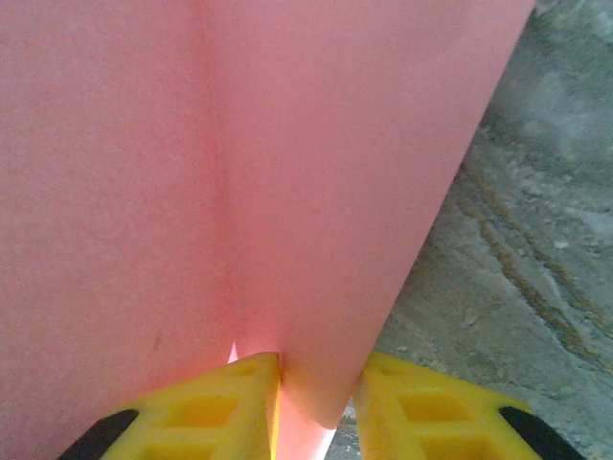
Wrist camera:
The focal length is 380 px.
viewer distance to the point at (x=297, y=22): 2.7 in
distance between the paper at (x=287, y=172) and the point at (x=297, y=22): 1.1 in
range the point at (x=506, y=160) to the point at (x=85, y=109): 3.0 in
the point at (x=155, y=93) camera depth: 3.0 in
